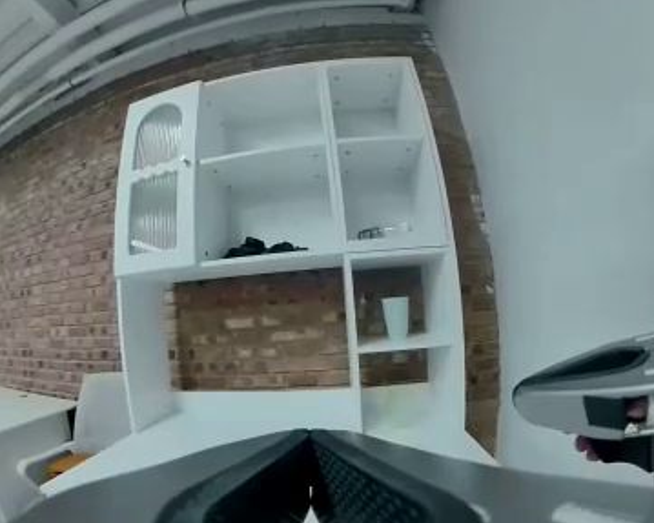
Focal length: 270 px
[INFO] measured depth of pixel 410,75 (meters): 0.82
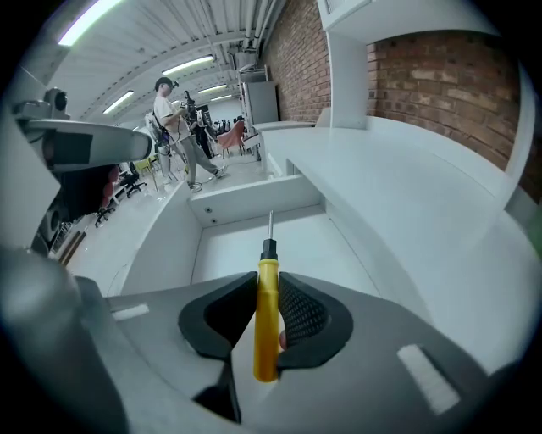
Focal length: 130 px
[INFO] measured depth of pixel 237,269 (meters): 0.20
